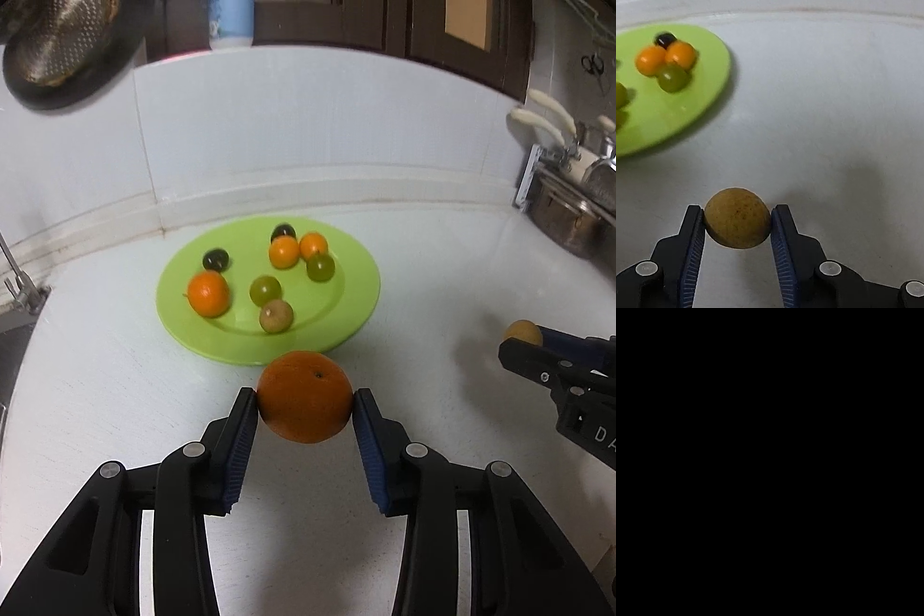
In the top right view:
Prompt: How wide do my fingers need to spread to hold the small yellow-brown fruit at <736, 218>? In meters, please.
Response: Around 0.026 m, I'd say.

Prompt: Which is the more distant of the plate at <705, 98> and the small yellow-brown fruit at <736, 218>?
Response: The plate lies farther out.

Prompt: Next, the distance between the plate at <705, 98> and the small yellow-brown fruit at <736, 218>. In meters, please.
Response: Best guess: 0.159 m.

